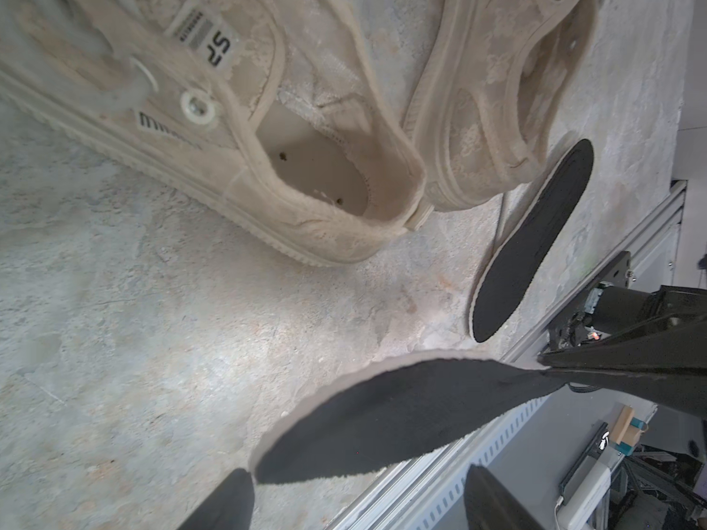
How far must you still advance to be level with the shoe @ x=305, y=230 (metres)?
0.078
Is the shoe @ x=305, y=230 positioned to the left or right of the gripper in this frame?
left
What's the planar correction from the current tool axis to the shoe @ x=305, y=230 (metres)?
left 0.026 and up 0.049
